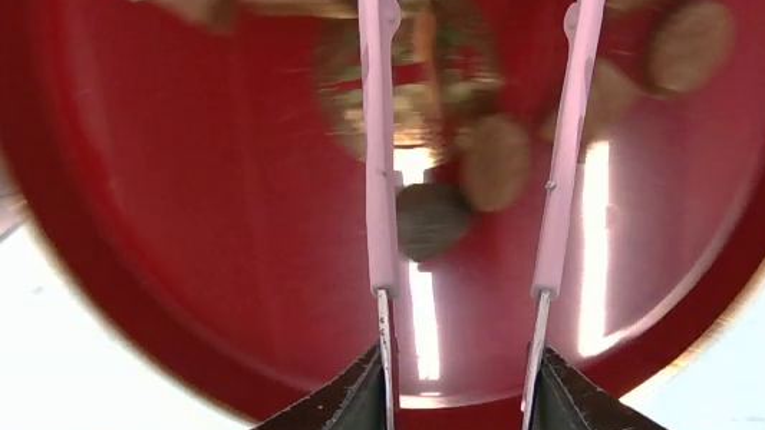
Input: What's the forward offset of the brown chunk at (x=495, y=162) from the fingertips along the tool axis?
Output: 8.0 centimetres
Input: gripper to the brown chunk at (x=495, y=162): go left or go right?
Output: Right
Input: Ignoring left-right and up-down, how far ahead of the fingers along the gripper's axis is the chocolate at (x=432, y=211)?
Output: 7.1 centimetres
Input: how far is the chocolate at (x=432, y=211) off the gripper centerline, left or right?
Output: Left by 1.1 centimetres
